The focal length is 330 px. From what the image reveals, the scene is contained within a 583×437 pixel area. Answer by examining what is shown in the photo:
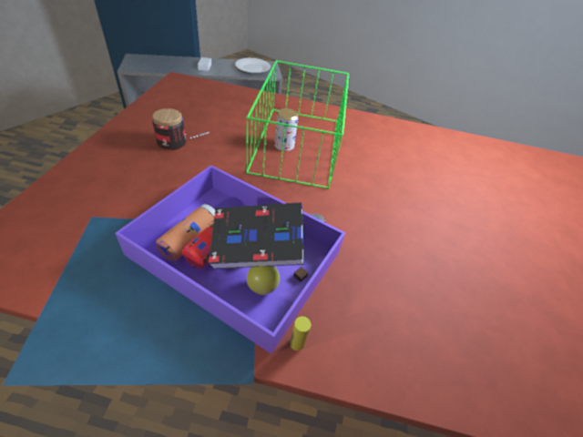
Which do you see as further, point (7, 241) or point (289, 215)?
point (7, 241)

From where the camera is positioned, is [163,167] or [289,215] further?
[163,167]

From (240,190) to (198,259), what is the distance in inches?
9.67

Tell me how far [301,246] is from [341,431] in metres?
1.037

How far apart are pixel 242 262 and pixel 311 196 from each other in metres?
0.366

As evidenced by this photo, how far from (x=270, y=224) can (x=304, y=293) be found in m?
0.158

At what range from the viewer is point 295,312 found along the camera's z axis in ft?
2.161

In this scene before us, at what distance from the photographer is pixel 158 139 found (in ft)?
3.295

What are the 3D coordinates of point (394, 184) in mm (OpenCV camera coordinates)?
(324, -107, 1035)

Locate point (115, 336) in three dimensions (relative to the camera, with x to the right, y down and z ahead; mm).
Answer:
(-331, 221, 620)

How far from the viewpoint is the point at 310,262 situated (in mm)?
785

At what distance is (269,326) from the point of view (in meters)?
0.663

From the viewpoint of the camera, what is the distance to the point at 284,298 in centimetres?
71.1

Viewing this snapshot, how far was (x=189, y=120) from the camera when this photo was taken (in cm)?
116.0

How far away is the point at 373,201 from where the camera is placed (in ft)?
3.171

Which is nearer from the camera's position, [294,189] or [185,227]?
[185,227]

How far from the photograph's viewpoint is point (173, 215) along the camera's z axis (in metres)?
0.829
